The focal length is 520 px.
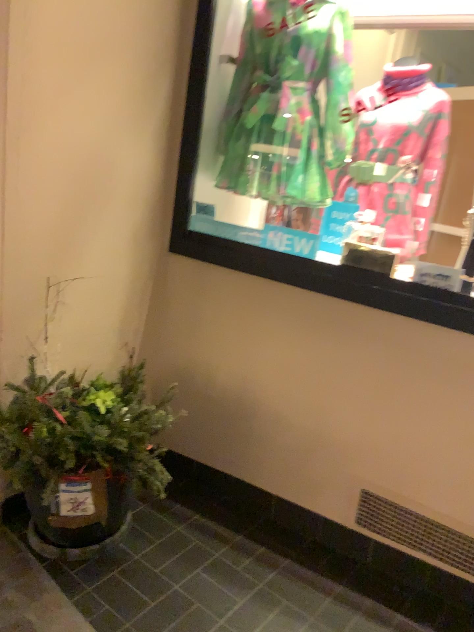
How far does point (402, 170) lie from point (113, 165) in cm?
115

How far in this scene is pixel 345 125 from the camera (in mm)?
2027

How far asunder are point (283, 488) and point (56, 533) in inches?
33.6

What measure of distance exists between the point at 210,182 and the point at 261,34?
0.60m

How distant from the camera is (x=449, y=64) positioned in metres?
3.72

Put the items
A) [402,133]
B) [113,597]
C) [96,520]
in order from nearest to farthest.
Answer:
1. [113,597]
2. [96,520]
3. [402,133]

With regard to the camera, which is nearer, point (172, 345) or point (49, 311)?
point (49, 311)

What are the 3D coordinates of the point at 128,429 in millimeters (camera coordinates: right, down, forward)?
(-354, 396, 1712)

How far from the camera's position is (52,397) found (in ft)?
5.94

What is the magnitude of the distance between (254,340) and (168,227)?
605 mm

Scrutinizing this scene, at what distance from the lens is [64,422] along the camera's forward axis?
1787 millimetres

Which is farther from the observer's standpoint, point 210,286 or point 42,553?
point 210,286

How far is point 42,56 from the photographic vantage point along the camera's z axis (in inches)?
63.3

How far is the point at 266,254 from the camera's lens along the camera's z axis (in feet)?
6.42

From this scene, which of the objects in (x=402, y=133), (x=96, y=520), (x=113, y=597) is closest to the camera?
(x=113, y=597)

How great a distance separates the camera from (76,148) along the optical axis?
1771 millimetres

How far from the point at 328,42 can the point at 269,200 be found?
0.60 metres

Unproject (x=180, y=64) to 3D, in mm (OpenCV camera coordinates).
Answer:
(-215, -941, 2002)

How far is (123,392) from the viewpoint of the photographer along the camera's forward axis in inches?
74.3

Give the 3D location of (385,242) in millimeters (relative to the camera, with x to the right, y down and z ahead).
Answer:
(615, -277, 2150)

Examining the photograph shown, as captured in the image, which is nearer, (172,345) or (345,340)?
(345,340)

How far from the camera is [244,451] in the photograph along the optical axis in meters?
2.15

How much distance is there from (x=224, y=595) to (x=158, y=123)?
1.69 metres
